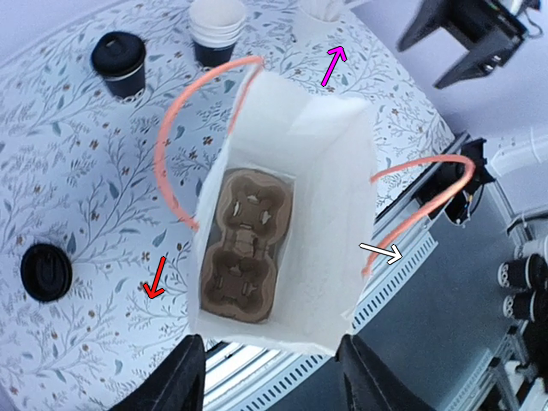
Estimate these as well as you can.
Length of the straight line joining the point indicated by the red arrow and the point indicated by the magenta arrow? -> About 64 cm.
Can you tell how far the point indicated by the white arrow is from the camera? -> About 51 cm.
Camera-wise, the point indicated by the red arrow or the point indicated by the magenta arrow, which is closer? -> The point indicated by the red arrow.
